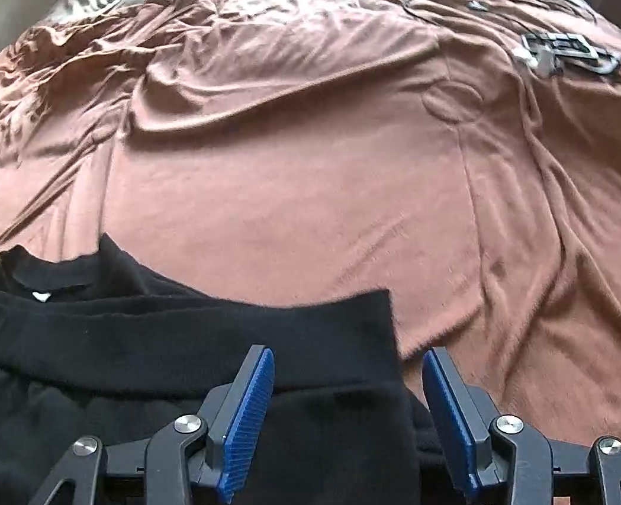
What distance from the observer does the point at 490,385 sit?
0.512 feet

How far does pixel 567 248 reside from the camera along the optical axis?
0.627ft

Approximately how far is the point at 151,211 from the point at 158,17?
47.1 centimetres

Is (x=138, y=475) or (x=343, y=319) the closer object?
(x=138, y=475)

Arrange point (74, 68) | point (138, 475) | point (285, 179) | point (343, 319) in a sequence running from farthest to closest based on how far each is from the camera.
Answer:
point (74, 68) > point (285, 179) > point (343, 319) > point (138, 475)

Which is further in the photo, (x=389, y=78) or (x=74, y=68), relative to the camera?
(x=74, y=68)

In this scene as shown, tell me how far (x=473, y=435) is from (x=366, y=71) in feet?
1.043

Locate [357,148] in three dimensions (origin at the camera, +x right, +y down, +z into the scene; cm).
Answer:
(3.4, -7.6, 26.9)

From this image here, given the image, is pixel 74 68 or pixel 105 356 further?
pixel 74 68

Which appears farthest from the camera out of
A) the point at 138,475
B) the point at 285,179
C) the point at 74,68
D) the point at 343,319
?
the point at 74,68

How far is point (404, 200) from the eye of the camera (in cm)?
22.7

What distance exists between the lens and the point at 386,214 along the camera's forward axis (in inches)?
8.77

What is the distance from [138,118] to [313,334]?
0.971ft

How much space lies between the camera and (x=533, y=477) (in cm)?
5.3

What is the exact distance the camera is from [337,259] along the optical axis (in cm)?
20.9

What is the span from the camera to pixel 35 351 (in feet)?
0.617

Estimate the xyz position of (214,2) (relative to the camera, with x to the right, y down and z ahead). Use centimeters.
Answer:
(-16.8, -40.6, 50.7)

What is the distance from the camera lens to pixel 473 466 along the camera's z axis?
64 mm

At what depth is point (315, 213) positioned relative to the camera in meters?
0.238

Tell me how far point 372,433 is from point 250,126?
257 mm

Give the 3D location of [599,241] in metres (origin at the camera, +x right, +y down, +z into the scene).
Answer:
(0.183, -0.009, 0.190)

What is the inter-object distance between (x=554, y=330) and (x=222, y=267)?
0.630ft

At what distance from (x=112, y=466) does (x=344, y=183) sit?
0.217m
